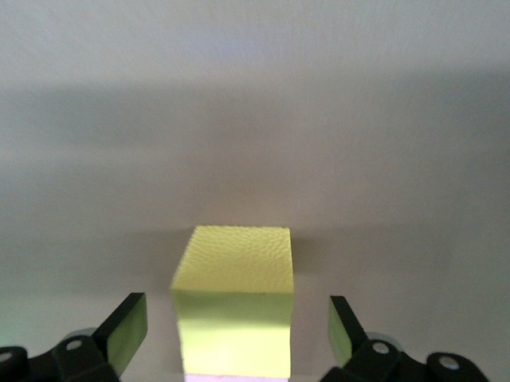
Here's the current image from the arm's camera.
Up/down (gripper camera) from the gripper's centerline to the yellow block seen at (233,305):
up
